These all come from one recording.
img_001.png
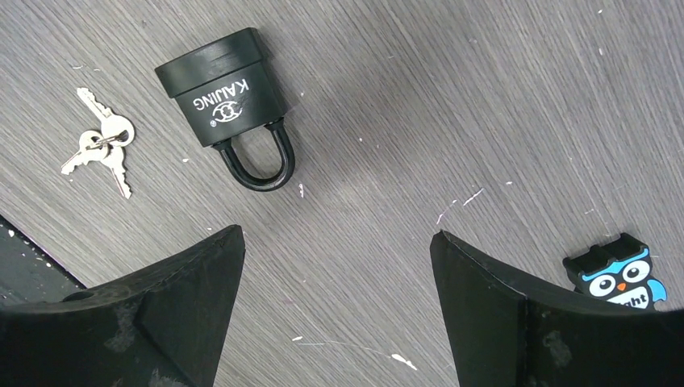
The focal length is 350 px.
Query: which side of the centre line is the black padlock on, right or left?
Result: left
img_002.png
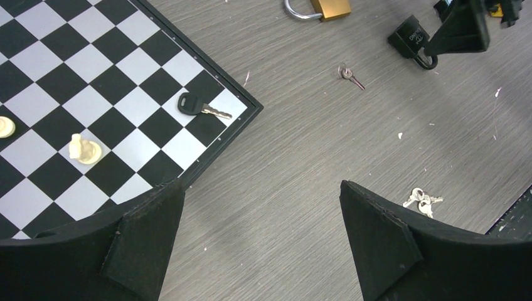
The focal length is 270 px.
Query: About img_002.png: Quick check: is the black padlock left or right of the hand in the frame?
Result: right
